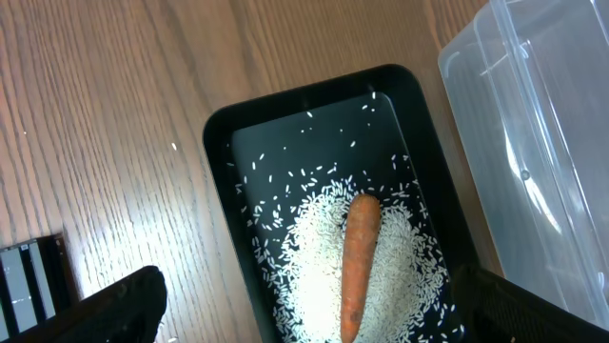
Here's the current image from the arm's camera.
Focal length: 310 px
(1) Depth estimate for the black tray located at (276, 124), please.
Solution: Approximately 282 mm.
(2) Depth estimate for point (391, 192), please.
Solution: Approximately 290 mm.
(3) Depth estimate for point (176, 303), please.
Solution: Approximately 259 mm.
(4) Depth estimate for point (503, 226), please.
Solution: Approximately 279 mm.
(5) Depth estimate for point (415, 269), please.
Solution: Approximately 286 mm.
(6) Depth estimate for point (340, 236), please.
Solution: Approximately 279 mm.
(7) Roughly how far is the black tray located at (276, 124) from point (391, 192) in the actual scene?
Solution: Approximately 125 mm.
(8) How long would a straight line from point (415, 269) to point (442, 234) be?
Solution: Approximately 41 mm.
